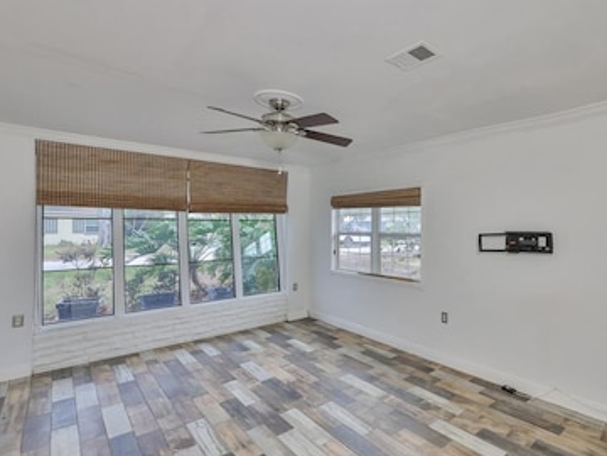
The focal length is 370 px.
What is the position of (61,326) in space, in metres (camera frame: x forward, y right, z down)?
(4.63, -2.42, 1.03)

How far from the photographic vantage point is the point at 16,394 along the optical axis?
3981 mm

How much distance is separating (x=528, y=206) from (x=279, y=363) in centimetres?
300

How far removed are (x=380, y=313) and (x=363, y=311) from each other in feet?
1.08

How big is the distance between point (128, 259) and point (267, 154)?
6.77 feet

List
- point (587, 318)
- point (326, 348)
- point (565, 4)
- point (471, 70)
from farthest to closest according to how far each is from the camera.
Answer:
point (326, 348) → point (587, 318) → point (471, 70) → point (565, 4)

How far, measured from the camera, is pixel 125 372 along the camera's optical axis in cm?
429

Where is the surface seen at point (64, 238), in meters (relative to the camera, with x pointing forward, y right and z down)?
(4.79, -2.48, 0.11)

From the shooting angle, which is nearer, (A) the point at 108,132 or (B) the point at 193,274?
(A) the point at 108,132

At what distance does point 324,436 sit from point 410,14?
8.87ft

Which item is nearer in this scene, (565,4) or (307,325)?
(565,4)

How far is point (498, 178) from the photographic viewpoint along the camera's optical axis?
10.6 ft

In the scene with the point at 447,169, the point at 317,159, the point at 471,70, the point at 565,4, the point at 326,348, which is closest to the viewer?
the point at 565,4

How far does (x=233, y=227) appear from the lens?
18.4 feet

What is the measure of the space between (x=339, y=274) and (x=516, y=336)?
270 cm

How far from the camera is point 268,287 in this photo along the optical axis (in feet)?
19.4

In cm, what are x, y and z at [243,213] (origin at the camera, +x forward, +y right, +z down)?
(556, -74, -21)

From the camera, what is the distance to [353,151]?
182 inches

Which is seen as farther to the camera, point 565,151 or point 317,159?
point 317,159

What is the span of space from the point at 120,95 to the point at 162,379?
2.60m

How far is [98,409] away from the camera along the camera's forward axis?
3.51 m

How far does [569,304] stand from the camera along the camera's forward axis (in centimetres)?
269

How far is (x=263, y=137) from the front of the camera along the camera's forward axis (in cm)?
285
